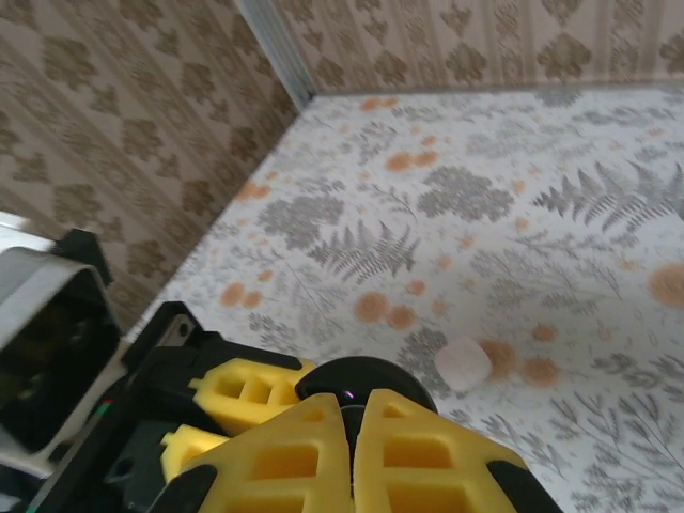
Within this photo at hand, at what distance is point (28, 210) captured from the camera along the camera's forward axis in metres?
0.565

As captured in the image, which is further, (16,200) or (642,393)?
(16,200)

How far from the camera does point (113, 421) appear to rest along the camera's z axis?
140mm

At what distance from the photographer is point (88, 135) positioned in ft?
1.976

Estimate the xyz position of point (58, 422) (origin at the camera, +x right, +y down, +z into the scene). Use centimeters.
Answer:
(-8.3, 4.8, 12.0)

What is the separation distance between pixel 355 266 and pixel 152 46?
1.567ft

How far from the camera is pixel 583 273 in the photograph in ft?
1.322

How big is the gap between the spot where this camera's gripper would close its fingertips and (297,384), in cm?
4.7

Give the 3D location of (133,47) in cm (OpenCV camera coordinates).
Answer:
(-32.0, -31.5, 62.3)

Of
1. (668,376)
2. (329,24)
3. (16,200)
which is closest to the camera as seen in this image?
(668,376)

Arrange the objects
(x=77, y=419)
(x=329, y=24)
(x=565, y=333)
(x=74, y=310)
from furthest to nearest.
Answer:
1. (x=329, y=24)
2. (x=565, y=333)
3. (x=77, y=419)
4. (x=74, y=310)

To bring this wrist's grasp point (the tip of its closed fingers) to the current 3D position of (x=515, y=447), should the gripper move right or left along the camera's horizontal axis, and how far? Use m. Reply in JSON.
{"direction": "right", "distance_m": 0.139}

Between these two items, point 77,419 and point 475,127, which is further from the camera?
point 475,127

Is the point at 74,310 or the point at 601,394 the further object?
the point at 601,394

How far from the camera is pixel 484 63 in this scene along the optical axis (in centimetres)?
63.6

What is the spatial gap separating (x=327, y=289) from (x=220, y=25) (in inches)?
20.70

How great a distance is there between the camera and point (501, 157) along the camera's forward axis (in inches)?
21.03

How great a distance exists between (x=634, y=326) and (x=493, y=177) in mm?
236

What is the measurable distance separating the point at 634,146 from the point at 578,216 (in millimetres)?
112

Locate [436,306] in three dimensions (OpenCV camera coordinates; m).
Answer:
(0.098, 0.053, 0.447)

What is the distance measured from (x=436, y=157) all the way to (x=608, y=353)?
0.335m

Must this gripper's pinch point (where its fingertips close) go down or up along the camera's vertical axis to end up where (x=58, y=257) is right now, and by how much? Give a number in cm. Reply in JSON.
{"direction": "up", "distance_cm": 3.5}

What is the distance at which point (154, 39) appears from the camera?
25.37 inches

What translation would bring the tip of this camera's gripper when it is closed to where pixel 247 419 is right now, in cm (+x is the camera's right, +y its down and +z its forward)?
(-3.4, 2.0, 4.7)

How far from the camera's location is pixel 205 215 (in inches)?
30.78

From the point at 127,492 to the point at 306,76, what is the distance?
0.854 metres

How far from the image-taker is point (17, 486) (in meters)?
0.140
